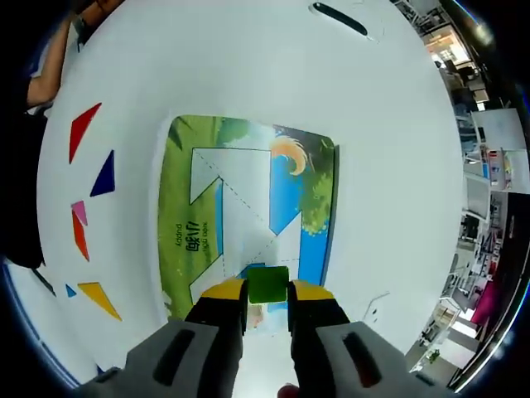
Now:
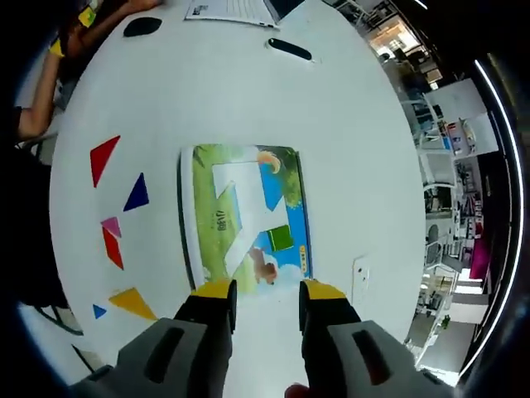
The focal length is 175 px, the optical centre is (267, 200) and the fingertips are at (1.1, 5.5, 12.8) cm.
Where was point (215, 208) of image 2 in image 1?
[186, 217]
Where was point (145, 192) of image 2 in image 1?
[112, 176]
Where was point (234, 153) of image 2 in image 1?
[235, 133]
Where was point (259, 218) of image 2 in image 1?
[253, 243]
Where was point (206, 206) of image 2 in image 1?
[174, 210]
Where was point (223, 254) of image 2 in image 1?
[189, 282]
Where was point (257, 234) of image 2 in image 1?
[246, 266]
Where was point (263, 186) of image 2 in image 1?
[271, 192]
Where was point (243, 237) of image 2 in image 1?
[223, 266]
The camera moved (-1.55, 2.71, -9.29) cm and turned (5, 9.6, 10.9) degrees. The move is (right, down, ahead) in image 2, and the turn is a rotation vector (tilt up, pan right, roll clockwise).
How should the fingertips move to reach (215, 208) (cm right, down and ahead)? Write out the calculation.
Match in image 1: (186, 217)
Lens distortion: small
Corrected for the turn = (186, 217) rotated by (-5, -9.6, -10.9) degrees = (152, 255)
Shift in x = 152 - 215 = -63 px
Pixels from centre = 152 - 267 = -115 px
Depth = (focal length * move right - pixels from centre * move ahead) / shift = (175 * (-1.55) - (-115) * (-9.29)) / (-63) = (-271.25 - 1068.35) / (-63) = -1339.6 / (-63) = 21.3 cm
Right of the camera: about -6.5 cm
Down from the camera: about 1.1 cm
From the fingertips = (right, down, depth) - fingertips = (-6.5, 1.1, 21.3) - (1.1, 5.5, 12.8) = (-7.6, -4.4, 8.5) cm
Between the fingers? no
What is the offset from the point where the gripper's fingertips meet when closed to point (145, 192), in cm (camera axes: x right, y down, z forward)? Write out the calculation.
Match in image 1: (112, 176)
Lens distortion: too large to triangulate
Depth: about 19.1 cm
Right of the camera: about -16.0 cm
Down from the camera: about -0.9 cm
From the fingertips = (right, down, depth) - fingertips = (-16.0, -0.9, 19.1) - (1.1, 5.5, 12.8) = (-17.1, -6.4, 6.3) cm
Between the fingers? no
